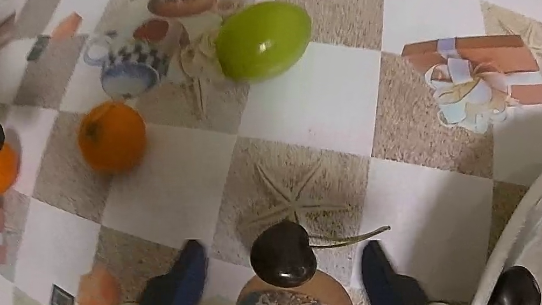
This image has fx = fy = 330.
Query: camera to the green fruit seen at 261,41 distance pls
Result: The green fruit seen at 261,41 sits about 14.3 centimeters away.
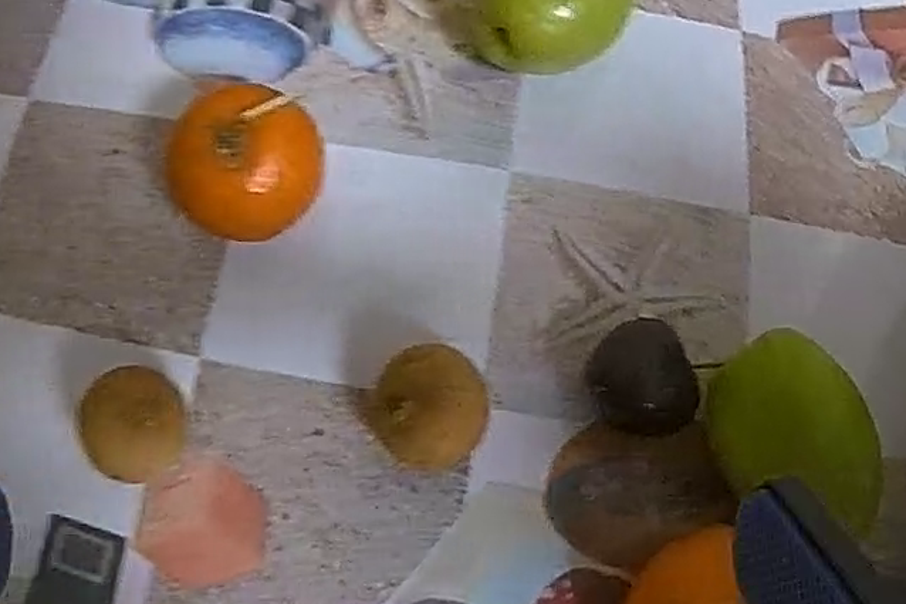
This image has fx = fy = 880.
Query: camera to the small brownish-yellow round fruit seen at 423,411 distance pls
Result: The small brownish-yellow round fruit seen at 423,411 sits about 17.7 centimeters away.
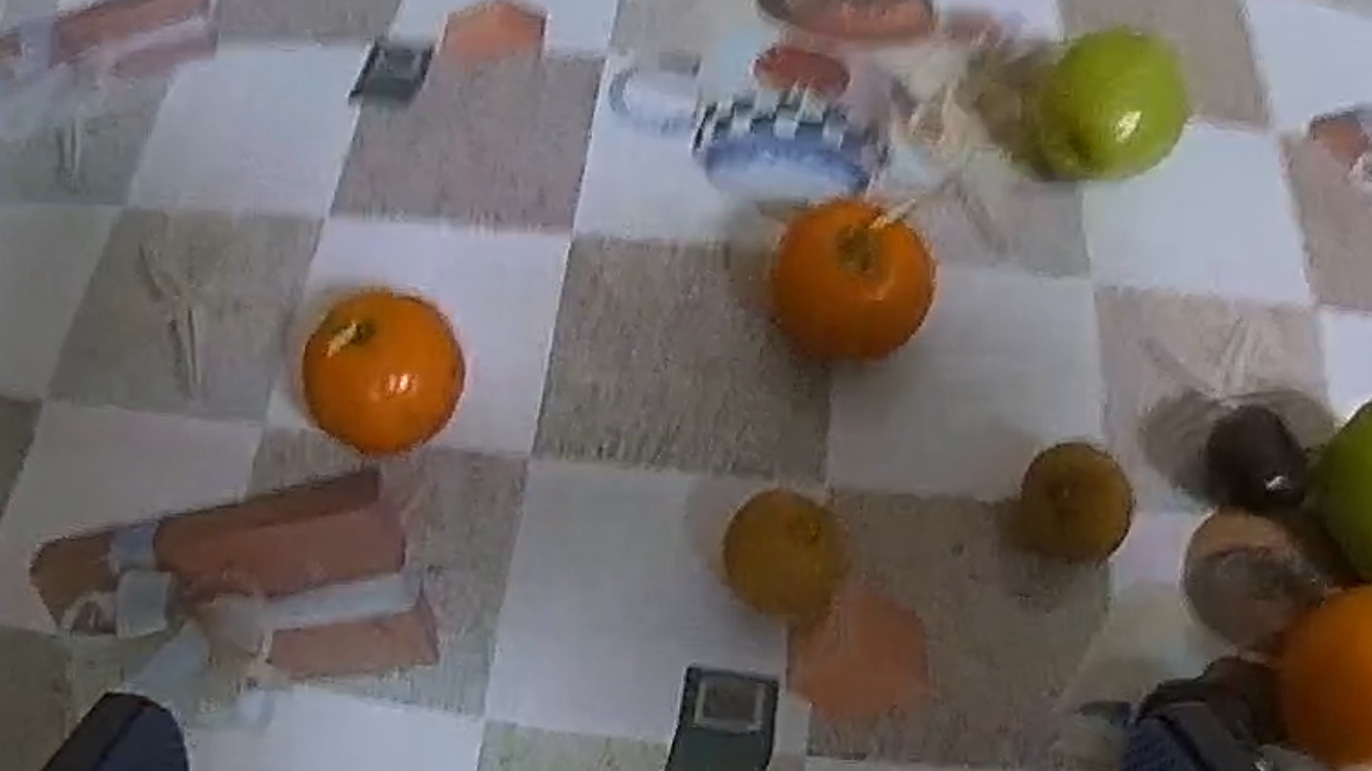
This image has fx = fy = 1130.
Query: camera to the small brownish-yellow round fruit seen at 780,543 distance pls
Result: The small brownish-yellow round fruit seen at 780,543 sits about 22.0 centimeters away.
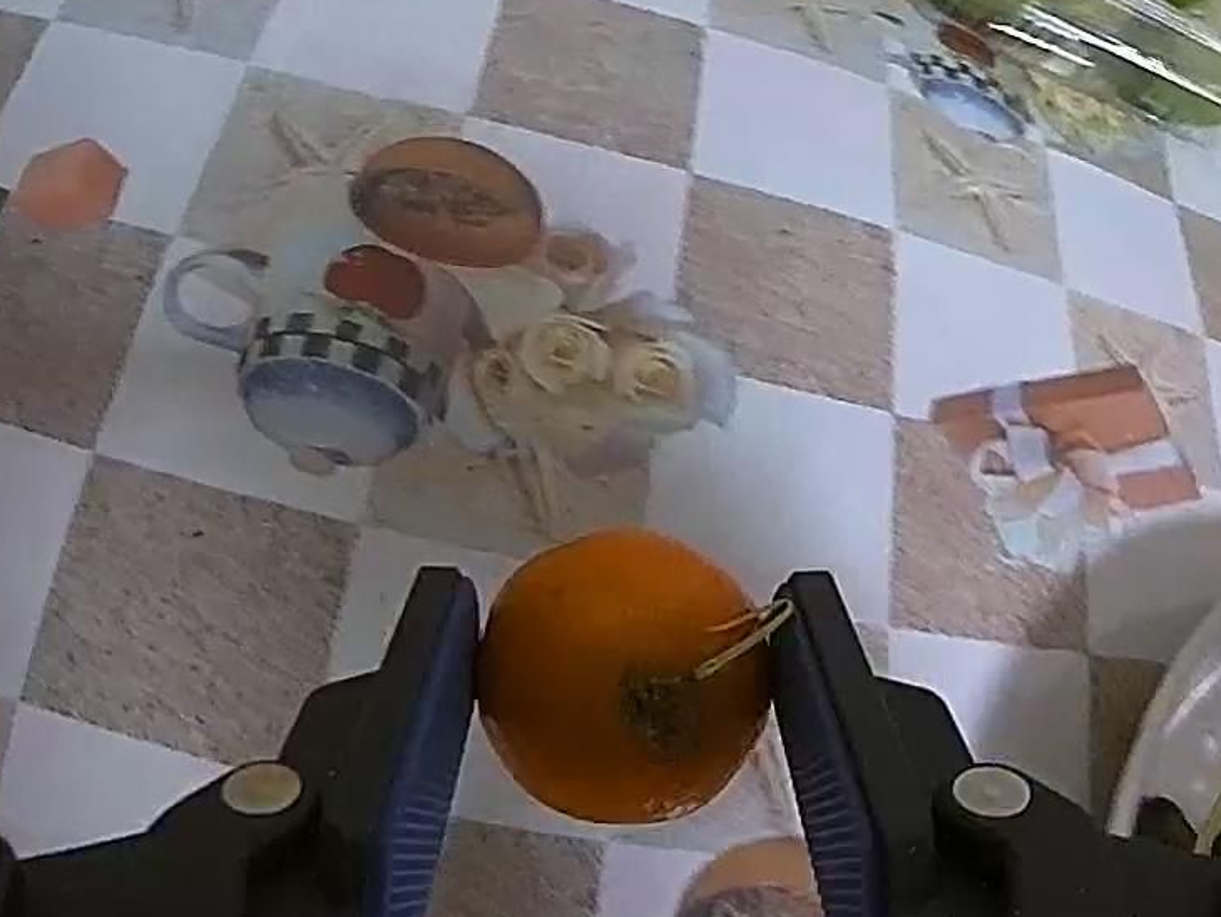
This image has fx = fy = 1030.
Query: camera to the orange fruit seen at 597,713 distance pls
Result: The orange fruit seen at 597,713 sits about 10.9 centimeters away.
